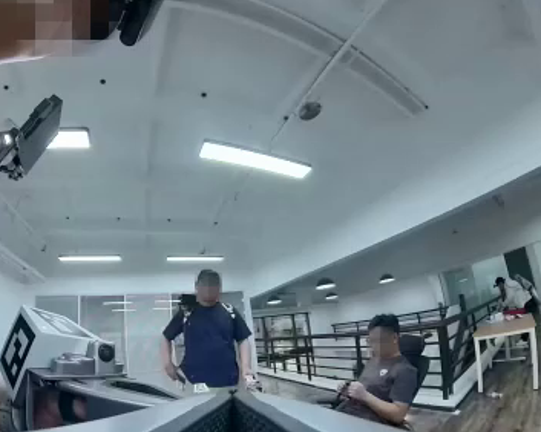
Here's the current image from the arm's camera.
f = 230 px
(1) closer to camera: the spot at 276,242 or the spot at 324,391?
Solution: the spot at 324,391
(2) Less than 8 ft from the camera: is that where the spot at 298,152 is? (yes/no)
Solution: no
(3) What distance separates the spot at 170,112 from the camera?
Solution: approx. 8.2 ft
